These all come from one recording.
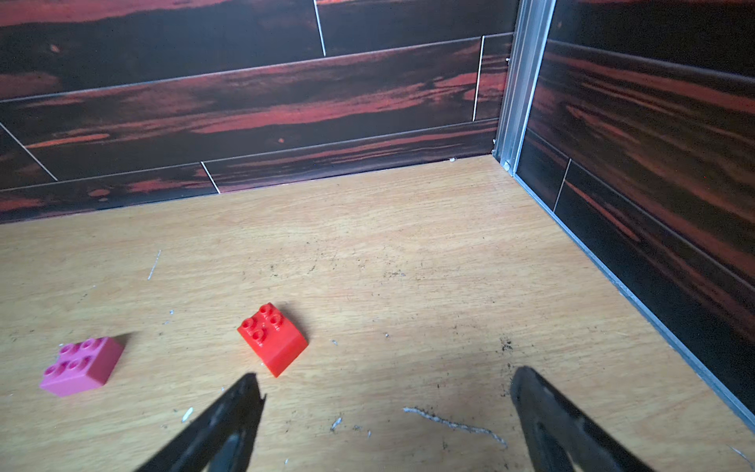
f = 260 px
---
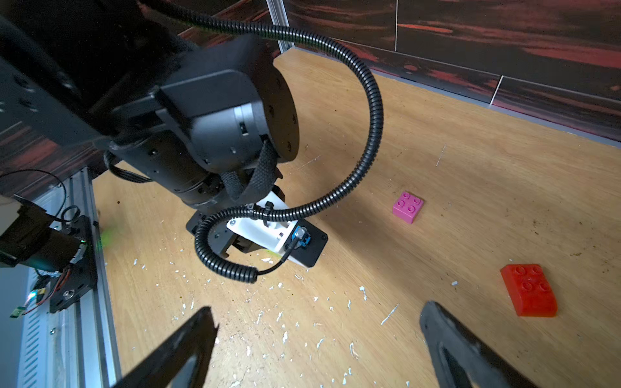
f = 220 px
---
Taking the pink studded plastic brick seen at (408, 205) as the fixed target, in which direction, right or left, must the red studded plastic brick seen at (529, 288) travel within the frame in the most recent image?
left
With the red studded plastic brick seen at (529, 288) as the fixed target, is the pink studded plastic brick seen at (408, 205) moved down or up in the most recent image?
down
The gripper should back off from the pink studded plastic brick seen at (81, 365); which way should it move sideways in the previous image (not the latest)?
right
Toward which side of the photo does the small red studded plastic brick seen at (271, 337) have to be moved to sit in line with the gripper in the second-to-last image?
right
